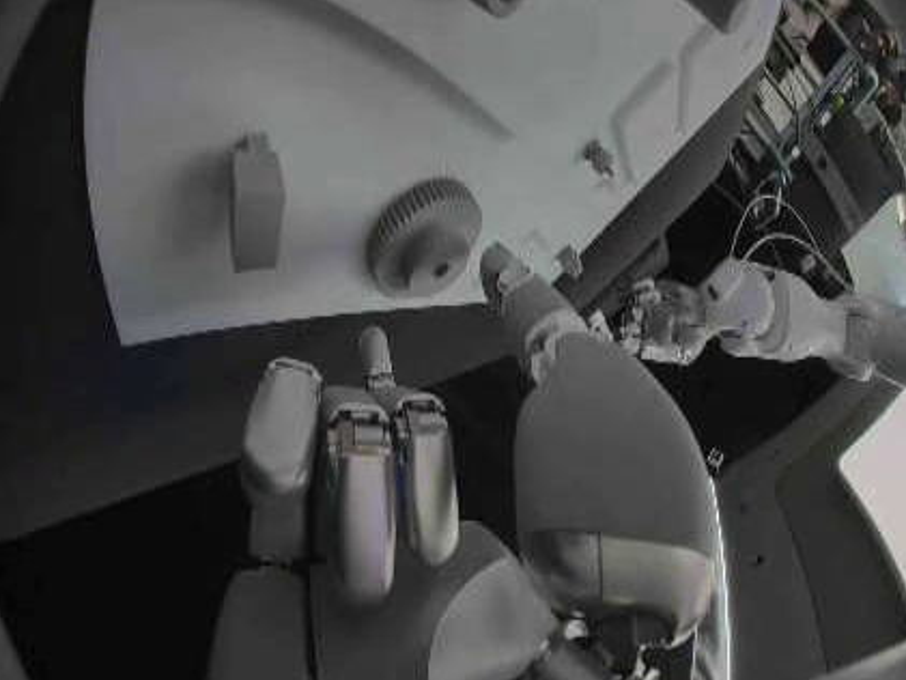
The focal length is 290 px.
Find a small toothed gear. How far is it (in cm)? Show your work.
Pixel: (422, 239)
Edges: (379, 285), (470, 194)
Span in pixels = √((470 - 379)² + (285 - 194)²) = 129 px
Actual span ≈ 5.5 cm
Distance = focal length · actual span / span in pixels = 290 · 5.5 / 129 = 12.4 cm
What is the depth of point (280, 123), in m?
0.064
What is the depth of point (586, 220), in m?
0.255
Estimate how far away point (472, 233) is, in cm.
14.2
